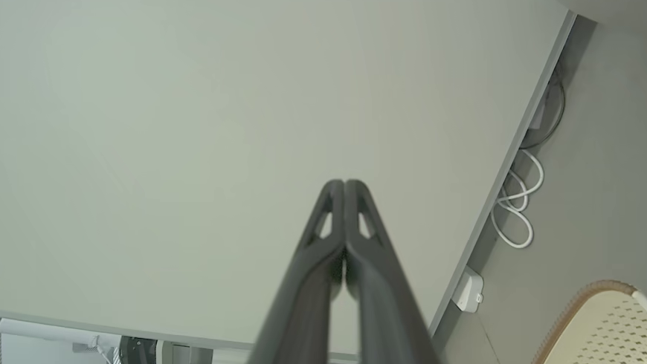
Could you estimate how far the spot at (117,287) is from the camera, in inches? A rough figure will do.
33in.

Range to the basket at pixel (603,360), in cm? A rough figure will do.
44cm.

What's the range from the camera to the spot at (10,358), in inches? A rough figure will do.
39in.

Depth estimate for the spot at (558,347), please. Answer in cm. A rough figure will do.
44cm.

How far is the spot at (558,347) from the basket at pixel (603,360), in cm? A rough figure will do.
7cm.

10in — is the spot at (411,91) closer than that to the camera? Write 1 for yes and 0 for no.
0

